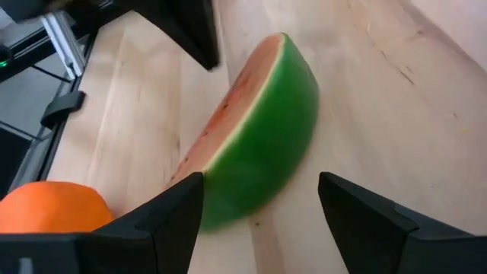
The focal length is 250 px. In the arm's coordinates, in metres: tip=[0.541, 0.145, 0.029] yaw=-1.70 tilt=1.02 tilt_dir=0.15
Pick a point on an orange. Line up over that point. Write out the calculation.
Orange: pixel (49, 205)
Spot straight below the gripper: (287, 204)
Offset right in the image: about -0.118 m
Offset up in the image: about -0.001 m
Image right, in the arm's axes = (cos(yaw), sin(yaw)) = (cos(-1.70), sin(-1.70)) = (-0.129, -0.992)
Image up, in the arm's axes = (-sin(yaw), cos(yaw)) = (0.992, -0.129)
Move = offset right * image right + offset up * image up = -0.118 * (-0.129, -0.992) + (-0.001) * (0.992, -0.129) = (0.014, 0.117) m
New position = tip + move = (0.541, 0.145) + (0.014, 0.117) = (0.555, 0.262) m
Length of the move = sqrt(0.014^2 + 0.117^2) = 0.118 m
Lined up already (within 0.02 m)? 0.118 >= 0.02, so no
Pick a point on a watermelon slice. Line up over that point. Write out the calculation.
Watermelon slice: pixel (255, 130)
Spot straight below the gripper: (287, 204)
Offset right in the image: about -0.001 m
Offset up in the image: about 0.021 m
Image right, in the arm's axes = (cos(yaw), sin(yaw)) = (cos(-1.70), sin(-1.70)) = (-0.129, -0.992)
Image up, in the arm's axes = (-sin(yaw), cos(yaw)) = (0.992, -0.129)
Move = offset right * image right + offset up * image up = -0.001 * (-0.129, -0.992) + 0.021 * (0.992, -0.129) = (0.021, -0.002) m
New position = tip + move = (0.541, 0.145) + (0.021, -0.002) = (0.562, 0.143) m
Length of the move = sqrt(0.021^2 + (-0.002)^2) = 0.021 m
Lined up already (within 0.02 m)? 0.021 >= 0.02, so no
